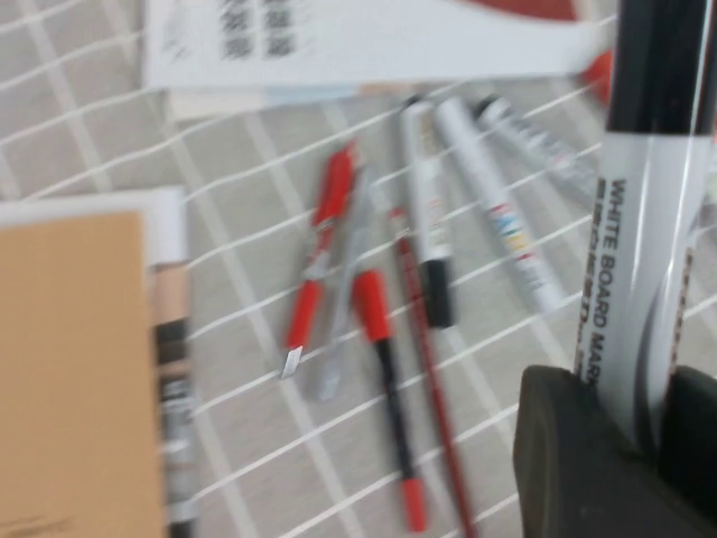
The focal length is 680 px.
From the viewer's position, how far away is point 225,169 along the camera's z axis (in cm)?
40.9

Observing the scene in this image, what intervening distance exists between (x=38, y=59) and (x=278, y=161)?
162mm

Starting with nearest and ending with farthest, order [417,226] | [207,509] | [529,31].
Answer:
[207,509] → [417,226] → [529,31]

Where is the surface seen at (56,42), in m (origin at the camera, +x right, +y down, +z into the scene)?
(-0.185, -0.149, 0.429)

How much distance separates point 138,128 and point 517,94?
0.24 m

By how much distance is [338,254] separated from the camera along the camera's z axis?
1.302 feet

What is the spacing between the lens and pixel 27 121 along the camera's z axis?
41.0cm

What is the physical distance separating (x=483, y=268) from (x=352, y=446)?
0.426ft

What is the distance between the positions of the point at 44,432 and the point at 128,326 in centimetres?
6.5

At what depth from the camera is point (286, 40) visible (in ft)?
1.44

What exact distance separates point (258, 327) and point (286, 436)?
0.06 m

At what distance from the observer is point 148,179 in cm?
40.4

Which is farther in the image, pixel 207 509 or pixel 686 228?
pixel 207 509

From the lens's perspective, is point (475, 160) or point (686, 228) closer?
point (686, 228)

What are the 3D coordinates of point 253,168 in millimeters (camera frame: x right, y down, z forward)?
(-59, -67, 411)

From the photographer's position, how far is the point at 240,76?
42.6cm

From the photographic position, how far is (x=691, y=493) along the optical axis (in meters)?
0.10

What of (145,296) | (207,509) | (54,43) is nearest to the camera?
(207,509)

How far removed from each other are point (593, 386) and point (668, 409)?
12 millimetres

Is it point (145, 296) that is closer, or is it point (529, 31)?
point (145, 296)

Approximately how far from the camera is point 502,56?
448mm

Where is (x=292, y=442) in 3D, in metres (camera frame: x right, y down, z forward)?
(-0.031, 0.086, 0.361)

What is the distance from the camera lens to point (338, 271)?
0.39 metres
